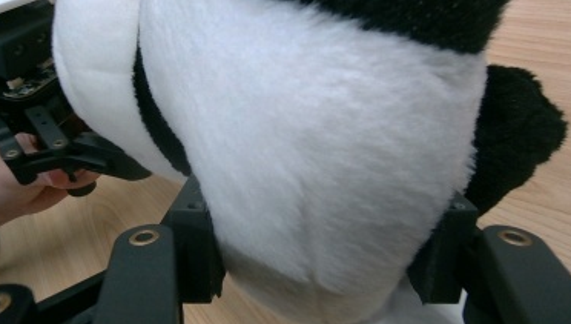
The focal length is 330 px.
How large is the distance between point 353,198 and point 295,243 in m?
0.020

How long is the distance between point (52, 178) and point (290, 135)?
224mm

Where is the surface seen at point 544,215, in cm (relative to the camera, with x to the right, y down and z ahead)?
(15.1, 3.1, 19.6)

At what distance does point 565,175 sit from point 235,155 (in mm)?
223

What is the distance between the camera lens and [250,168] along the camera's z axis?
7.5 centimetres

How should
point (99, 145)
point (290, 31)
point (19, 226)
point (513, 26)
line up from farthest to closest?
point (19, 226) → point (513, 26) → point (99, 145) → point (290, 31)

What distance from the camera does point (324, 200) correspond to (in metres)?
0.072

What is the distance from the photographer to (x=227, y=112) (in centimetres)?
7.3

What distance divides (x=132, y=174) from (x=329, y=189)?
0.154 meters

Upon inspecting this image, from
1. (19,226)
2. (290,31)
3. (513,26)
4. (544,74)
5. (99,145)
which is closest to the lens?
(290,31)

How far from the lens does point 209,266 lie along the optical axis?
75 mm

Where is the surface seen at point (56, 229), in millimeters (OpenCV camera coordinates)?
(-252, 74, 361)

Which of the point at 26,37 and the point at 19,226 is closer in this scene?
the point at 26,37

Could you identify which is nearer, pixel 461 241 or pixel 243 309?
pixel 461 241

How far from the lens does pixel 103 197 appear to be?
1.197 feet

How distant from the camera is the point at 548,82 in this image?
249 mm

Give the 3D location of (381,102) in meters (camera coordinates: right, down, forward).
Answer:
(0.017, -0.011, 0.061)

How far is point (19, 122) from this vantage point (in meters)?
0.205

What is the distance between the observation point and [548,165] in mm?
212

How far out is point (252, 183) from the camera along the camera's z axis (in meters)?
0.077

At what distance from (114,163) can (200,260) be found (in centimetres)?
13.5

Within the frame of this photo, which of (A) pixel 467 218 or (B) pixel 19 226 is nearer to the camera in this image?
(A) pixel 467 218

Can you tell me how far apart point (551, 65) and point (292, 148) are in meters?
0.287
